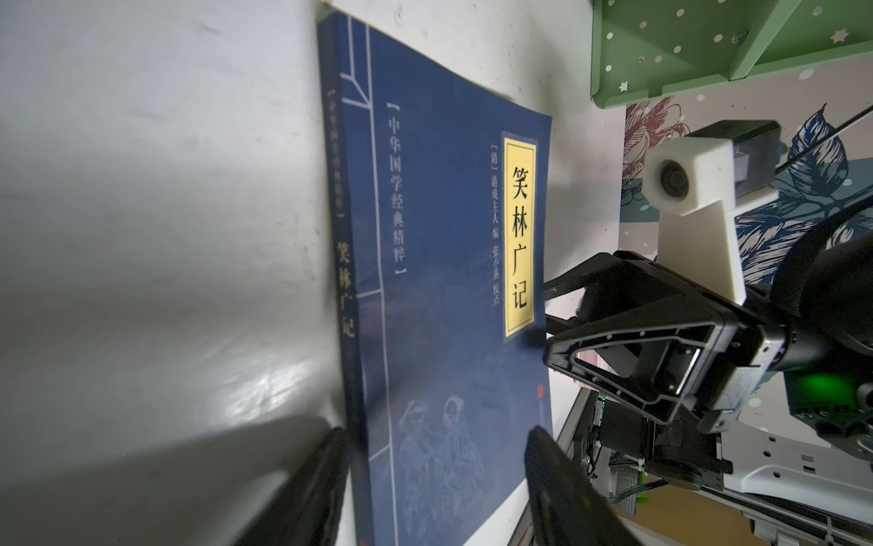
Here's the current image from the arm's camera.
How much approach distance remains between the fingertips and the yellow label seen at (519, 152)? 10.5 cm
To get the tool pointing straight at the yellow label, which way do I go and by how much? right 4.6 cm / up 6.5 cm
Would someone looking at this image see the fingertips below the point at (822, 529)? no
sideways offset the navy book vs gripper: right 0.3 cm
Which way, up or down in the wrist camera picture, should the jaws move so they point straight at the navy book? up
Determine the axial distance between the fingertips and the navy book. 5.7 cm
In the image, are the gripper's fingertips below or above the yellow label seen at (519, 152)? below
